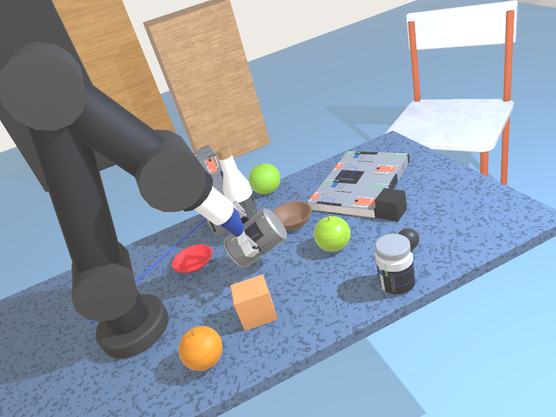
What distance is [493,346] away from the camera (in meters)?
1.44

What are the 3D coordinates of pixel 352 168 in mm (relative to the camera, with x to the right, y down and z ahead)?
(192, -102, 1124)

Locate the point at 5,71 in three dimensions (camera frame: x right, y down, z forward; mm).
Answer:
(-343, -172, 551)

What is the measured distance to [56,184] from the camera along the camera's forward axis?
65.5 cm

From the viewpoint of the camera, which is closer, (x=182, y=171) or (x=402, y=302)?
(x=182, y=171)

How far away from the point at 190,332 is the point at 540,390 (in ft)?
3.69

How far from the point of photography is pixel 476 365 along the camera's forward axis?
1403mm

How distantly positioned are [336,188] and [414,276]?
0.35 metres

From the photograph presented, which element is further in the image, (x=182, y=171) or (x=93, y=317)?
(x=93, y=317)

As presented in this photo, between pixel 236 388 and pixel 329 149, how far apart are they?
2.33m

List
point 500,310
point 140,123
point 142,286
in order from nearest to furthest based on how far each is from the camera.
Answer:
1. point 140,123
2. point 142,286
3. point 500,310

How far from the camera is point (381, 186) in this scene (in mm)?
1024

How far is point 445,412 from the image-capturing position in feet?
4.29

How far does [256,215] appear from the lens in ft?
2.83

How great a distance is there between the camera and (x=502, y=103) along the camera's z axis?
1.83 metres

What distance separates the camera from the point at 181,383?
0.73 metres

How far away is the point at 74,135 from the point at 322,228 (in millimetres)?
478
